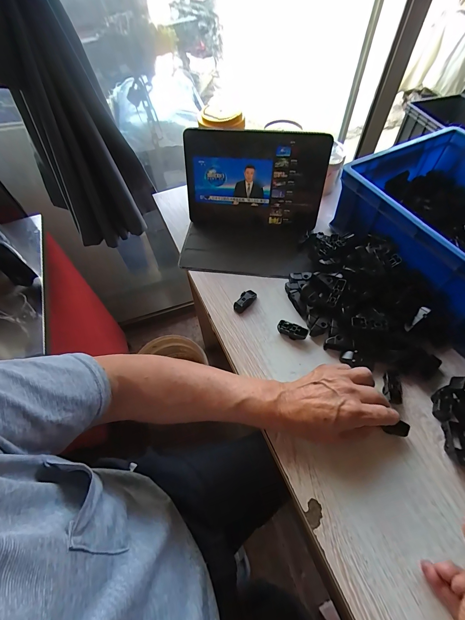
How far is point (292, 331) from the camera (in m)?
0.428
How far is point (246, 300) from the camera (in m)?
0.465
